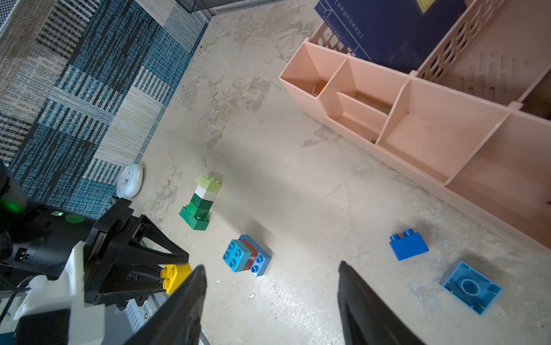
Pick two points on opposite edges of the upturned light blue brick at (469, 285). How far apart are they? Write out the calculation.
True span ≈ 3.2 cm
Endpoints: (459, 299), (480, 273)
Span in pixels = sqrt((480 - 459)^2 + (299 - 273)^2) = 33 px
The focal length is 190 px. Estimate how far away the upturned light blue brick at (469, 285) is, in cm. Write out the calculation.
Distance = focal length * true span / span in pixels = 190 * 3.2 / 33 = 18.4 cm
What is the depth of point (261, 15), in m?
0.55
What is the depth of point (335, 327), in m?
0.25
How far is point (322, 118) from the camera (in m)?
0.31
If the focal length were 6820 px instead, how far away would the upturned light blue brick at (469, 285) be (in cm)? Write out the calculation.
Distance = focal length * true span / span in pixels = 6820 * 3.2 / 33 = 661.3 cm
